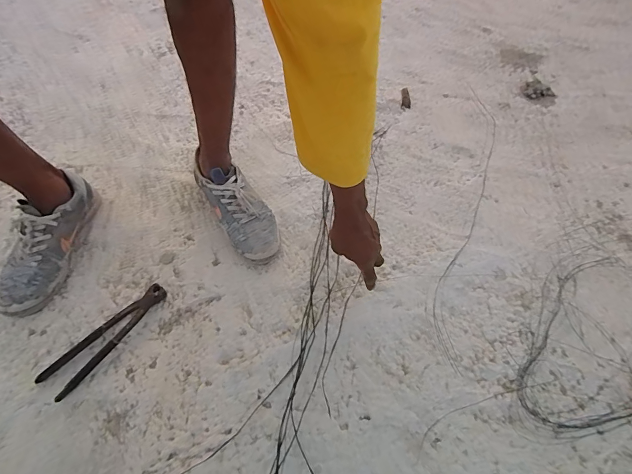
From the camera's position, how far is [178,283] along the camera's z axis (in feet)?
2.225

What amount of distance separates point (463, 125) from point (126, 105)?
89.2 centimetres

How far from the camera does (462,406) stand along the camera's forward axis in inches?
22.79

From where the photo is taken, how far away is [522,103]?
1.032 meters

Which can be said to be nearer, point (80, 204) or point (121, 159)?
point (80, 204)

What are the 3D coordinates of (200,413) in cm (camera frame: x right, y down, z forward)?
(-17.5, 26.9, 55.8)

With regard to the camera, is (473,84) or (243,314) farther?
(473,84)

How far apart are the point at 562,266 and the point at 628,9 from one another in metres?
1.215

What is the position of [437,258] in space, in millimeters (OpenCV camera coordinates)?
(247, 43, 729)

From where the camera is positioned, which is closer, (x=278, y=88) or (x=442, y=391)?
(x=442, y=391)

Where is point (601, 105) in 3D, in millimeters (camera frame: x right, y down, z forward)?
(824, -380, 1026)

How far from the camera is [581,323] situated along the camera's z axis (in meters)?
0.653

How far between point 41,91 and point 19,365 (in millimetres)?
733

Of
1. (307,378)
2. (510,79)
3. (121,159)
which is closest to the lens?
(307,378)

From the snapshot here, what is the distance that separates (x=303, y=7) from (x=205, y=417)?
551mm

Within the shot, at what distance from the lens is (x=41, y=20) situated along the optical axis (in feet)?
3.761

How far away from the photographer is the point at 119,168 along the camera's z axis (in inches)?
32.69

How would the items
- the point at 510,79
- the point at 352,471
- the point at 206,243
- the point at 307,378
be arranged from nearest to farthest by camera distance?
the point at 352,471, the point at 307,378, the point at 206,243, the point at 510,79

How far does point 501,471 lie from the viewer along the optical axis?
0.530 metres

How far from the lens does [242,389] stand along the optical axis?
1.882 ft

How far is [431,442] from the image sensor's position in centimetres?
55.2

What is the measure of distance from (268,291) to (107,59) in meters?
0.865

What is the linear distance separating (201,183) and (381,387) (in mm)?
510
